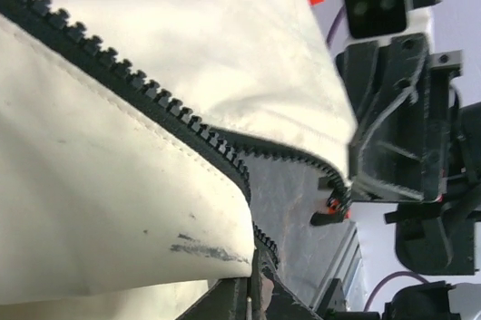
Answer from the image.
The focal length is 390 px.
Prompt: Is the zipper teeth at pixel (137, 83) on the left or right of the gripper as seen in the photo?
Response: left

